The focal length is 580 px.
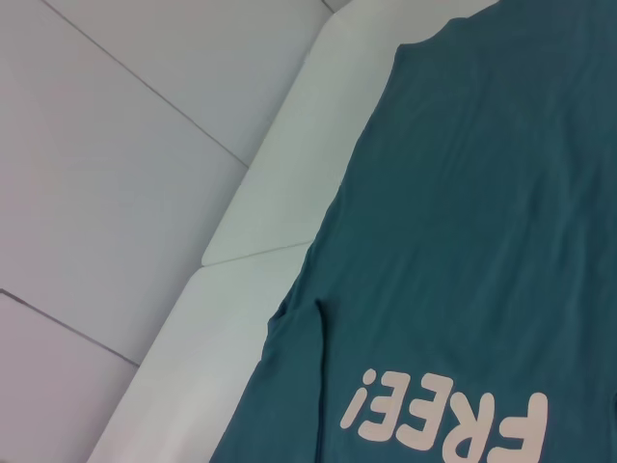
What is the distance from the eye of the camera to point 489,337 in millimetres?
400

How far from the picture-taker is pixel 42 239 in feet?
2.78

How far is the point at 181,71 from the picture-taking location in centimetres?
100.7

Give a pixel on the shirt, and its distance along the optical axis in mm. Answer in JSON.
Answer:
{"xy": [482, 242], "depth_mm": 458}

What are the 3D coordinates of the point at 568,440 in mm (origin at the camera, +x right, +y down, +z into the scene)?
(137, 111, 318)

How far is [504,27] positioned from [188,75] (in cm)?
57.7

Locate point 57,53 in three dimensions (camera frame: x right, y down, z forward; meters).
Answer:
(-0.381, -0.269, 0.877)

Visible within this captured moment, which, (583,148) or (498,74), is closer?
(583,148)

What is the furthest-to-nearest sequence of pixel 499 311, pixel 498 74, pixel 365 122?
1. pixel 365 122
2. pixel 498 74
3. pixel 499 311

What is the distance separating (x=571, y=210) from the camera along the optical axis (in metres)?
0.41

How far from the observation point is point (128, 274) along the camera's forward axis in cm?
92.3

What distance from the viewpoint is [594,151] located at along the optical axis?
426 millimetres

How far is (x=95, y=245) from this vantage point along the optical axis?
2.935ft

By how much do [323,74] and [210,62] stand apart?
0.666 feet

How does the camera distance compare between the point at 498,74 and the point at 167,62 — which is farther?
the point at 167,62

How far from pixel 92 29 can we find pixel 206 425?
0.64 meters

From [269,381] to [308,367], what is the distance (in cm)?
5.2

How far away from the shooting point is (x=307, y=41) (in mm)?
1180
